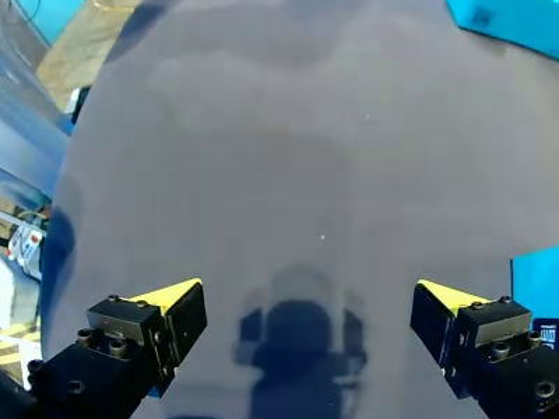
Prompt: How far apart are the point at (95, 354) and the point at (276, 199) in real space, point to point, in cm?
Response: Best guess: 27.7 centimetres.

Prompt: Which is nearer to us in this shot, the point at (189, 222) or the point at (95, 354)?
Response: The point at (95, 354) is the nearer one.

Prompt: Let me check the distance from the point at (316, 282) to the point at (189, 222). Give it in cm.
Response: Estimated: 15.8 centimetres.

